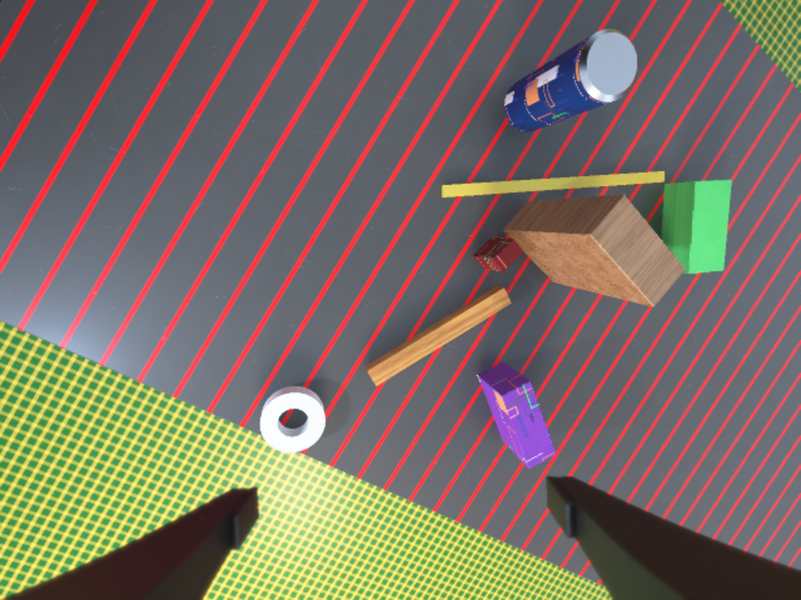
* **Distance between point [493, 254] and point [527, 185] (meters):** 0.097 m
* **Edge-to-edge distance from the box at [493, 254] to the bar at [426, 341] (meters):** 0.028 m
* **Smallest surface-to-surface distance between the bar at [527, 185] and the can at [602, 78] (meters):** 0.049 m
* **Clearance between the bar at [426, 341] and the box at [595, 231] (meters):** 0.048 m
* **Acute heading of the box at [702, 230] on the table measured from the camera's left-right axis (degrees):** 87°
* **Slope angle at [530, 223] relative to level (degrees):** 90°
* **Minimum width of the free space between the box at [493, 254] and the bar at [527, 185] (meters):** 0.046 m
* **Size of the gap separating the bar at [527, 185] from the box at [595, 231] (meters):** 0.011 m
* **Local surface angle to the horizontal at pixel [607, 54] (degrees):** 0°
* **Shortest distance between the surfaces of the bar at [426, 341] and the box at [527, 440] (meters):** 0.061 m
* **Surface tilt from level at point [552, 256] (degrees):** 90°
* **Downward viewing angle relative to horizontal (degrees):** 73°
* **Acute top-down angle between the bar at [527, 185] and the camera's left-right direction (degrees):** 4°
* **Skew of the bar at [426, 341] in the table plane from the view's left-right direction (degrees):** 29°
